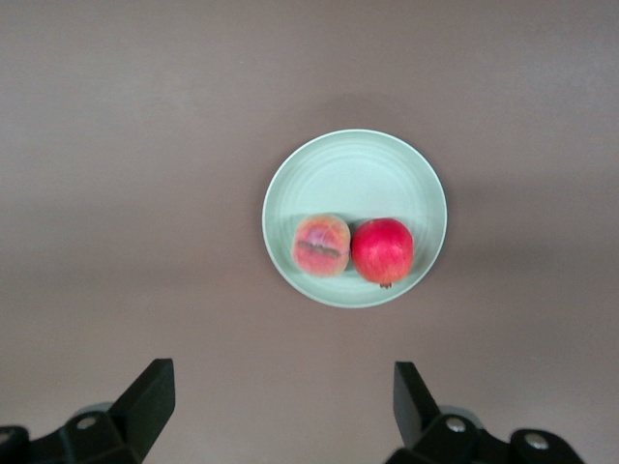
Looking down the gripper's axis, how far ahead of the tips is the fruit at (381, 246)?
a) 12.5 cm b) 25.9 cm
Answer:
b
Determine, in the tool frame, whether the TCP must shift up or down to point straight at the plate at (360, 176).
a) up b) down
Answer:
a
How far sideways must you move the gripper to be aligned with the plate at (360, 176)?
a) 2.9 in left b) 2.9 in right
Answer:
b
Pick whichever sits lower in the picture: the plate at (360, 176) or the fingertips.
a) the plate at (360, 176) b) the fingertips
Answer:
b
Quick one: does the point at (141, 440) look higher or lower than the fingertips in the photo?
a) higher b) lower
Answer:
b
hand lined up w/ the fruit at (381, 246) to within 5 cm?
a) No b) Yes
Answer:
a
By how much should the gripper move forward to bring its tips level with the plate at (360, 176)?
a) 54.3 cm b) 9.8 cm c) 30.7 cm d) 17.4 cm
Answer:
c
